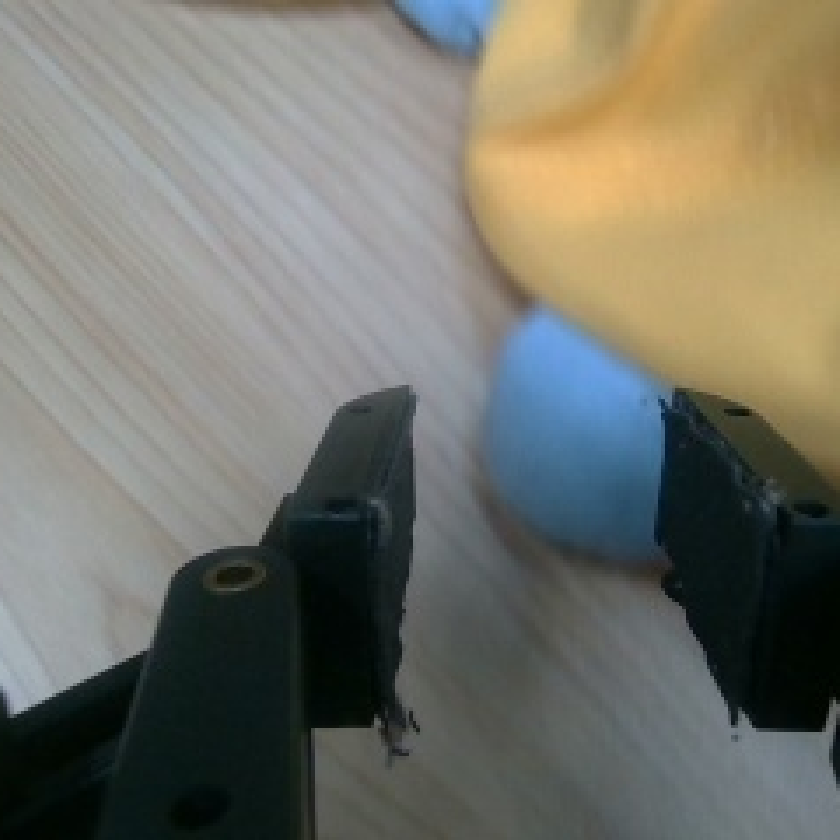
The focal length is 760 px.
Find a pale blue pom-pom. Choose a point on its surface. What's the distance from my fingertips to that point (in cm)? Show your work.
Where the fingertips would meet: at (524, 463), depth ≈ 11.2 cm
Pale blue pom-pom: at (572, 446), depth ≈ 12.0 cm
Forward = object depth − fingertip depth = 12.0 − 11.2 = 0.8 cm
Right of the fingertips ≈ 0.8 cm
Down from the fingertips ≈ -0.2 cm
Distance = √(forward² + right² + down²) = √(0.8² + 0.8² + (-0.2)²) = 1.1 cm
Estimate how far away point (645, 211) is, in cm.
15.3
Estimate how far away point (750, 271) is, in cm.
14.9
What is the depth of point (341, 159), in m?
0.16
